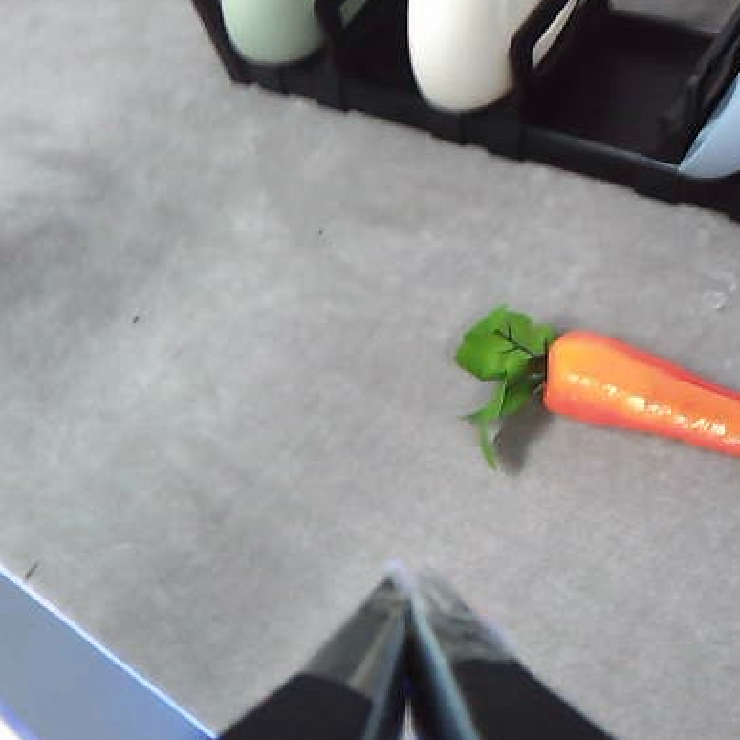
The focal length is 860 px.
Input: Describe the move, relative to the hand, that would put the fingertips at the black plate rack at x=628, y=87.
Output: Right 12.7 cm, up 7.5 cm and forward 42.4 cm
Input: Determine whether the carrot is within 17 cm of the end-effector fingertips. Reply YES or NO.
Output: NO
